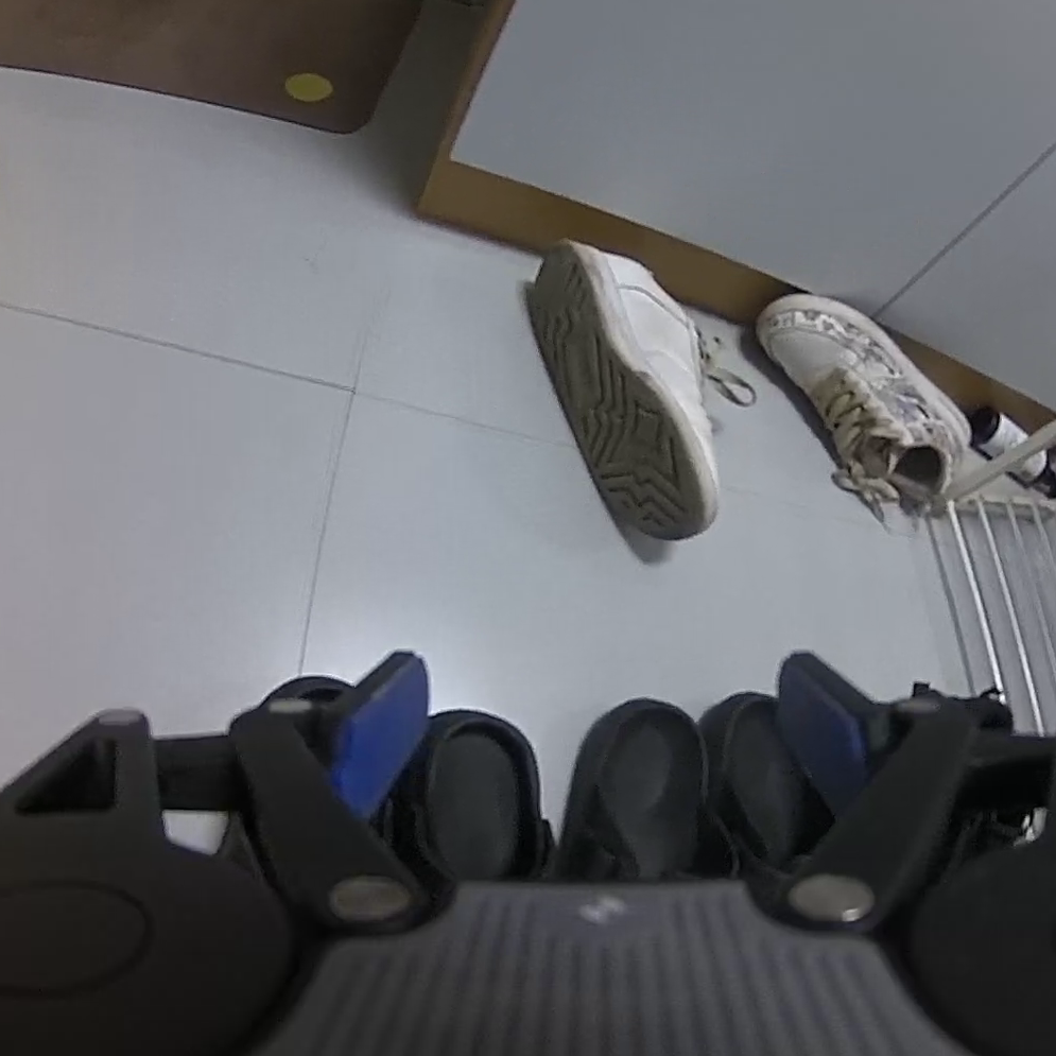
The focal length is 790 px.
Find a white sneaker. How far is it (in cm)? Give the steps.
Location: (625, 392)
Edge pixels: (565, 415), (703, 357)
Apparent span = sqrt((703 - 565)**2 + (415 - 357)**2) = 150 px
True span ~ 12.7 cm
Depth = focal length * true span / apparent span = 790 * 12.7 / 150 = 66.9 cm
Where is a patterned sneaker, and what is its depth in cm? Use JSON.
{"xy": [864, 392], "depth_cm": 76.5}
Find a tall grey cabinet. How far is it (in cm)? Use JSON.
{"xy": [821, 52], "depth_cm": 54.0}
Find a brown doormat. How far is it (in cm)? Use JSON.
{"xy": [185, 20], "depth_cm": 71.3}
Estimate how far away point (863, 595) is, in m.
0.739
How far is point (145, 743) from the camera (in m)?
0.081
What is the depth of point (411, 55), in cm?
84.1
